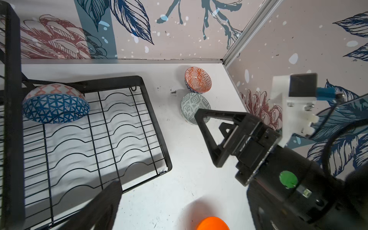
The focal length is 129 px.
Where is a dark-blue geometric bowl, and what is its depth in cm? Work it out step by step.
Position in the image: (55, 107)
Endpoints: (55, 83), (57, 123)
Size in pixels = √((57 - 55)² + (123 - 83)²) = 40 px
Real size ≈ 9.5 cm
Depth = focal length × real size / size in pixels = 129 × 9.5 / 40 = 30.6 cm
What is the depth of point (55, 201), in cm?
26.9
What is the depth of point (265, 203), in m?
0.074
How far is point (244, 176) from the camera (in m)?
0.141
